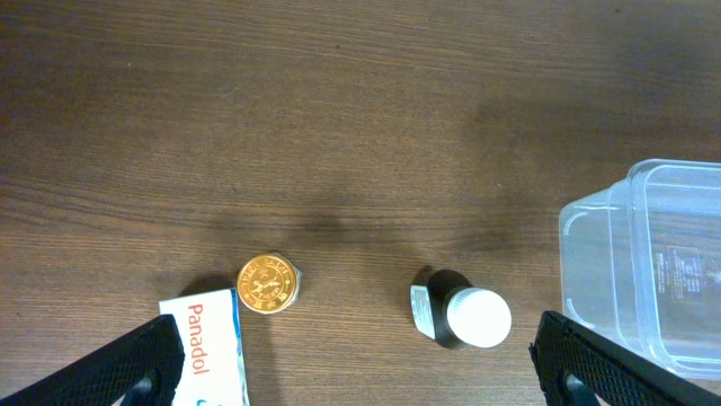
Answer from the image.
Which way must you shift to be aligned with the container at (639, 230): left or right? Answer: Easy: right.
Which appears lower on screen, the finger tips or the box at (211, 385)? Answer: The box at (211, 385) is lower in the image.
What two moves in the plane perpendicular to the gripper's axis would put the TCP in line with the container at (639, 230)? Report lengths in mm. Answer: The gripper should go 173 millimetres right and 42 millimetres down.
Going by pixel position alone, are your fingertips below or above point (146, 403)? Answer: In the picture, the fingertips are above point (146, 403).
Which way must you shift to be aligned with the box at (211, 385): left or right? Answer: Easy: left.
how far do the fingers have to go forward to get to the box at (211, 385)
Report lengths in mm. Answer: About 97 millimetres.
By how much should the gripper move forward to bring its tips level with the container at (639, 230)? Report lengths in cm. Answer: 12.4 centimetres in the pointing direction.
